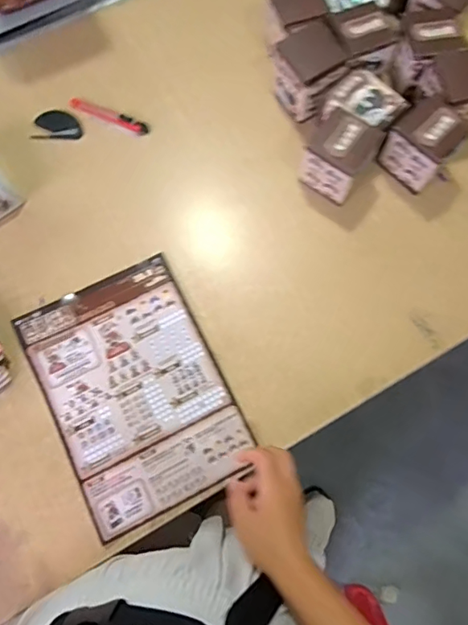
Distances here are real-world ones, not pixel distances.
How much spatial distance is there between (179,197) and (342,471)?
94.1 centimetres

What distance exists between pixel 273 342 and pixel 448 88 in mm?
403

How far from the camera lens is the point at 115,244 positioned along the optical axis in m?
0.664

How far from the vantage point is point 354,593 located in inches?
47.96

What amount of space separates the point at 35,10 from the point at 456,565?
149.5 centimetres

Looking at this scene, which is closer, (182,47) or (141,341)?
(141,341)

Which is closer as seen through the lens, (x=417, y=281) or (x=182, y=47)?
(x=417, y=281)

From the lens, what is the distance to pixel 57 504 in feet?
1.906

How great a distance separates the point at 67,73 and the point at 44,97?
0.053 m

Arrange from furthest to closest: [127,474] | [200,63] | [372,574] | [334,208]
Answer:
[372,574]
[200,63]
[334,208]
[127,474]

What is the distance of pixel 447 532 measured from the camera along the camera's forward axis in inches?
48.52

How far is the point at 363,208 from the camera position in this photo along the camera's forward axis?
65.0 cm

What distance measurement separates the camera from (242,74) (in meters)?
0.712

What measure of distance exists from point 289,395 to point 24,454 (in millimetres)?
329

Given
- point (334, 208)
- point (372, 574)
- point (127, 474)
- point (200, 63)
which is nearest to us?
point (127, 474)

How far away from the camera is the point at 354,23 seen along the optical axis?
24.41 inches

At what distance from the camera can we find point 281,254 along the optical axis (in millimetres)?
642

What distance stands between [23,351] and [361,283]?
17.40 inches

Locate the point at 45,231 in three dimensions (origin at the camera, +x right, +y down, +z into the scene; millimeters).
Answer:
(-260, -113, 674)

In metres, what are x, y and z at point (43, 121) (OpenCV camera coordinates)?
(-0.278, -0.280, 0.711)

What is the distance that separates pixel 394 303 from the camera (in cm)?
62.0

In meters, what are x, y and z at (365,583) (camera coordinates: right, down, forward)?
(0.342, 0.702, 1.251)
